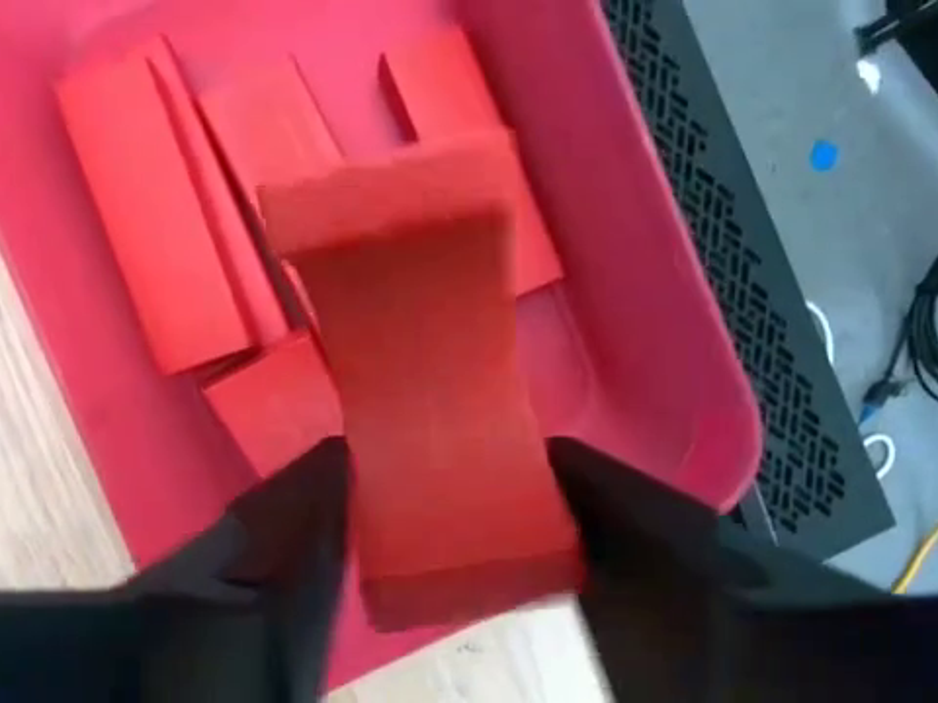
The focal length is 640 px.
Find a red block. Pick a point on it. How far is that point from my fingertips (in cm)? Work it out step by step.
Where the fingertips would meet: pixel (453, 463), depth ≈ 10.9 cm
Red block: pixel (466, 539), depth ≈ 8.4 cm
Ahead = object depth − fingertip depth = 8.4 − 10.9 = -2.5 cm
Right of the fingertips ≈ -0.1 cm
Down from the fingertips ≈ 0.6 cm
Distance = √(ahead² + right² + down²) = √((-2.5)² + (-0.1)² + 0.6²) = 2.6 cm
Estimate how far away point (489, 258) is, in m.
0.08
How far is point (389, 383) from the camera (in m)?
0.09
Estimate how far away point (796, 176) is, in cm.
104.1
